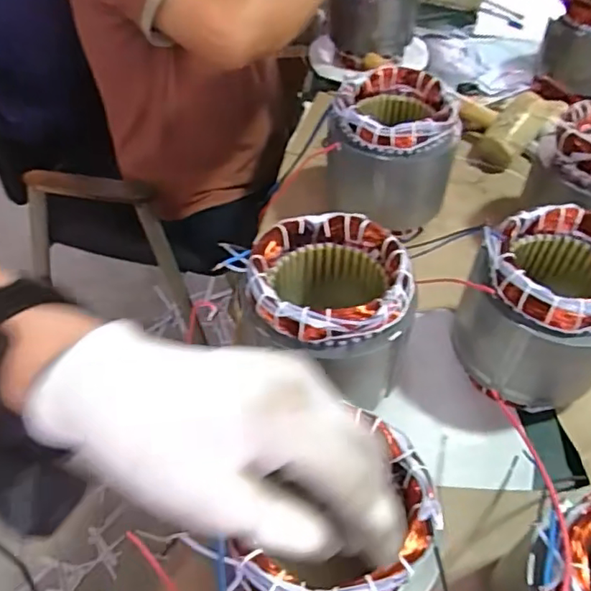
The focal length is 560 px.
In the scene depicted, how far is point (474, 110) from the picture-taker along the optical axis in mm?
877

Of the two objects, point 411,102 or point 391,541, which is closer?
point 391,541

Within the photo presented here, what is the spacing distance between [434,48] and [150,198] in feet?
2.11

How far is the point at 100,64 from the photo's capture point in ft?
3.37

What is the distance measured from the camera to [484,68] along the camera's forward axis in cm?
114.6

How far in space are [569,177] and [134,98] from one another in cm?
76.6

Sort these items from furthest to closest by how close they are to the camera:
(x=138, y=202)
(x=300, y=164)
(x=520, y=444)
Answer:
1. (x=138, y=202)
2. (x=300, y=164)
3. (x=520, y=444)

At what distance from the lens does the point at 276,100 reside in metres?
1.13

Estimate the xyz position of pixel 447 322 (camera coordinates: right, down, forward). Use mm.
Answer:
(176, 34, 643)

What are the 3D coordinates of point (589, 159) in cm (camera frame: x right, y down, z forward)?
(32.6, -14.8, 62.6)

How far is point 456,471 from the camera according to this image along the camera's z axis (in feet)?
1.72

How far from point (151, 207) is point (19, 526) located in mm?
962

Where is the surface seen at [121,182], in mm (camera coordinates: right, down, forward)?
(-340, -216, 1146)

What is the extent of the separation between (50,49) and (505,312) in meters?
1.20

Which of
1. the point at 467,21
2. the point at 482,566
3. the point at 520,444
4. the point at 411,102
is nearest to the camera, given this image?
the point at 482,566

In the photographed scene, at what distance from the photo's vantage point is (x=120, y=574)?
1.19 m

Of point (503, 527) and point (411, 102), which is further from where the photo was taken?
point (411, 102)

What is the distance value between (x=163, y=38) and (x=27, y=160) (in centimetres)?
43.8

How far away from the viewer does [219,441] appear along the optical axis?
196 mm

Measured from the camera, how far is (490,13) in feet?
4.20

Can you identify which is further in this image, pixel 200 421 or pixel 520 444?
pixel 520 444

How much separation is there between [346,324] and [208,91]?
74.9 centimetres

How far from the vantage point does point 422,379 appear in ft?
2.06
